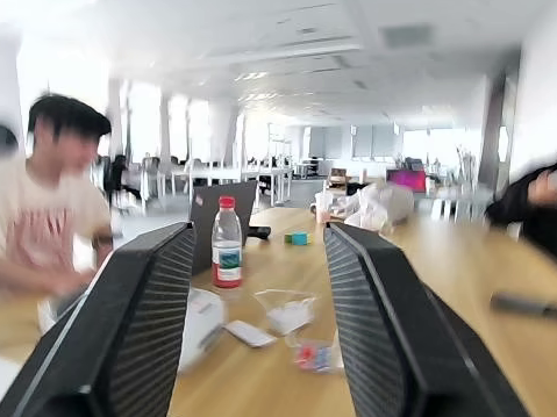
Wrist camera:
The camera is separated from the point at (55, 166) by 98.2 cm.
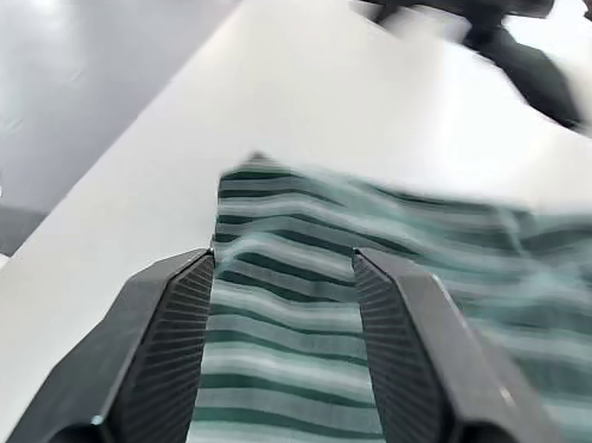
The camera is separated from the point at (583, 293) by 22.3 cm.
